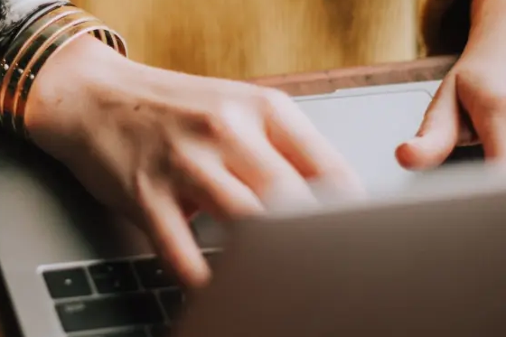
Of the gold bangle bracelet seen at x=52, y=51 and the laptop key seen at x=109, y=312, nearest the camera position is the laptop key.
Seen from the camera, the point at x=58, y=51 lies at a depth of 62.3 centimeters.
From the lens, the point at x=141, y=116 is about 59.2 centimeters away.
